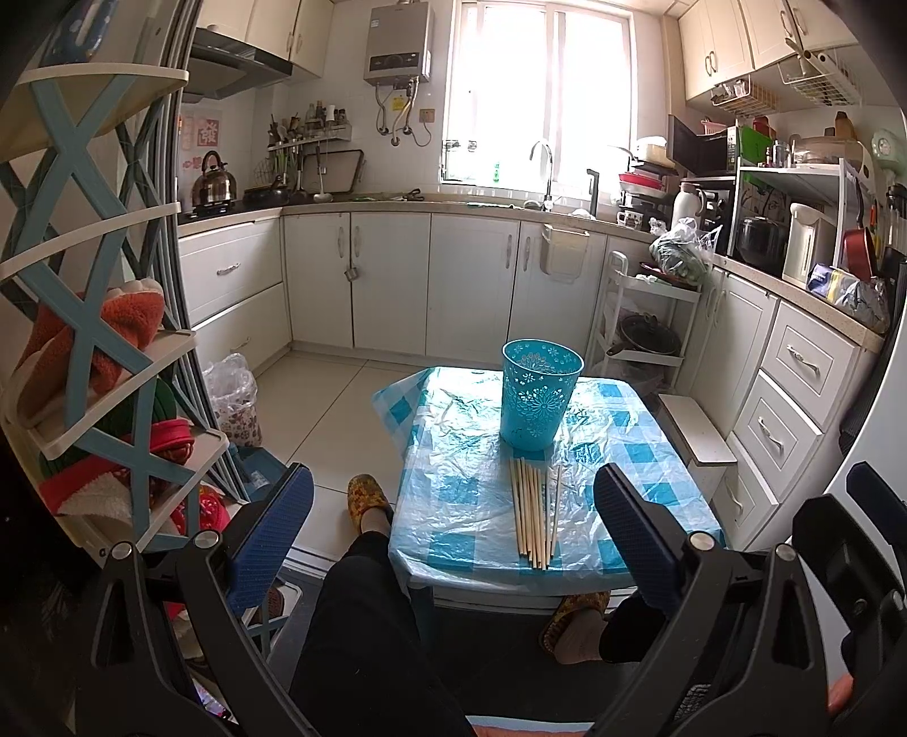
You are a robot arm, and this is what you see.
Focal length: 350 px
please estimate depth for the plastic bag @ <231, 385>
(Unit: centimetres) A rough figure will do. ~99 cm
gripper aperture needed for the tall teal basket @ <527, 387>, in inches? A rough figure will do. ~4 in
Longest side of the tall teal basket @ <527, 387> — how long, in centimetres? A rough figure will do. ~20 cm
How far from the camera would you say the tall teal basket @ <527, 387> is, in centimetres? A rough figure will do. ~54 cm
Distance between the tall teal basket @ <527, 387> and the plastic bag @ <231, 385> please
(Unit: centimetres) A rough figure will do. ~95 cm
